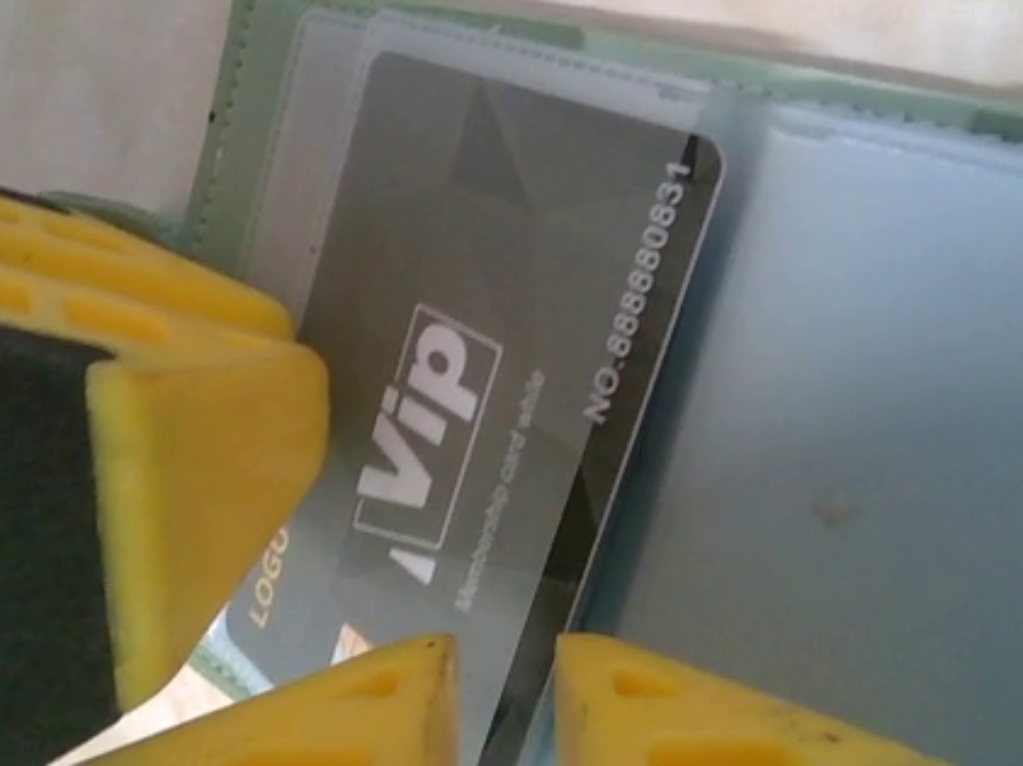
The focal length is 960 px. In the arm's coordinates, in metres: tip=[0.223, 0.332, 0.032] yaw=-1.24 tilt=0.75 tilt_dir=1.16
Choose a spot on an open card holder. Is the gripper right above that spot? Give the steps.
Open card holder: pixel (990, 358)
Where the gripper would land: (573, 647)
Offset right in the image ~ 0.040 m
Offset up in the image ~ 0.032 m
Image right, in the arm's axes = (cos(yaw), sin(yaw)) = (cos(-1.24), sin(-1.24)) = (0.325, -0.946)
Image up, in the arm's axes = (-sin(yaw), cos(yaw)) = (0.946, 0.325)
Move = offset right * image right + offset up * image up = 0.040 * (0.325, -0.946) + 0.032 * (0.946, 0.325) = (0.043, -0.027) m
Target = tip + move = (0.223, 0.332) + (0.043, -0.027) = (0.266, 0.305) m
Length of the move = sqrt(0.043**2 + (-0.027)**2) = 0.051 m
Lined up (within 0.02 m)? 0.051 >= 0.02, so no
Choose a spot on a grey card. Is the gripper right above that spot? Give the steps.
Grey card: pixel (504, 336)
Where the gripper would land: (573, 647)
Offset right in the image ~ -0.009 m
Offset up in the image ~ 0.034 m
Image right, in the arm's axes = (cos(yaw), sin(yaw)) = (cos(-1.24), sin(-1.24)) = (0.325, -0.946)
Image up, in the arm's axes = (-sin(yaw), cos(yaw)) = (0.946, 0.325)
Move = offset right * image right + offset up * image up = -0.009 * (0.325, -0.946) + 0.034 * (0.946, 0.325) = (0.029, 0.020) m
Target = tip + move = (0.223, 0.332) + (0.029, 0.020) = (0.252, 0.352) m
Length of the move = sqrt(0.029**2 + 0.020**2) = 0.035 m
Lined up (within 0.02 m)? 0.035 >= 0.02, so no
